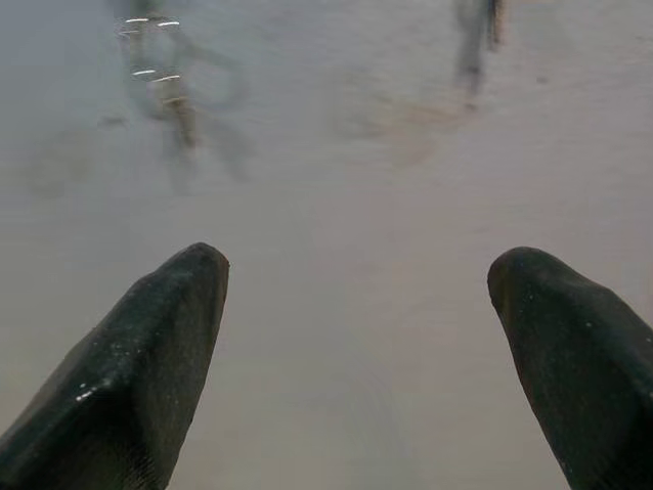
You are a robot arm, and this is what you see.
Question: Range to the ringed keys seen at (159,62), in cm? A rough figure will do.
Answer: The estimated depth of the ringed keys seen at (159,62) from the camera is 27 centimetres.

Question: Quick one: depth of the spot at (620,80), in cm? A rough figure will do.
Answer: Looking through the camera, the spot at (620,80) is about 27 centimetres away.

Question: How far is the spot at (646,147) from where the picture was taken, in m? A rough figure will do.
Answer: Relative to the camera, the spot at (646,147) sits at a depth of 0.29 metres.

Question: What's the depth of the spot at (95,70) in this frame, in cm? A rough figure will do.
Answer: The distance between the lens and the spot at (95,70) is 27 centimetres.

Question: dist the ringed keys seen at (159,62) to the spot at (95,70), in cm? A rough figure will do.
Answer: A straight line from the ringed keys seen at (159,62) to the spot at (95,70) would be 4 centimetres long.

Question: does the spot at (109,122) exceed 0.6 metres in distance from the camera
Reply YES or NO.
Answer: NO

